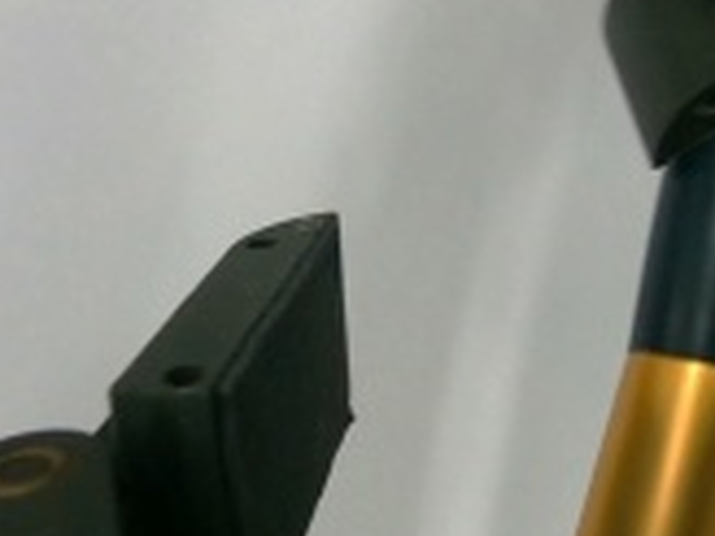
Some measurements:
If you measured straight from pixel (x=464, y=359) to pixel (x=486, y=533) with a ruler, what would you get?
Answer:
~1.3 in
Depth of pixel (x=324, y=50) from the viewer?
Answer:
~8.1 in
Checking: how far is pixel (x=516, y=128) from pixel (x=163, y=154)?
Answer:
~2.9 in
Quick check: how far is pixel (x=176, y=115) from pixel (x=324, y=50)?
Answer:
~1.3 in
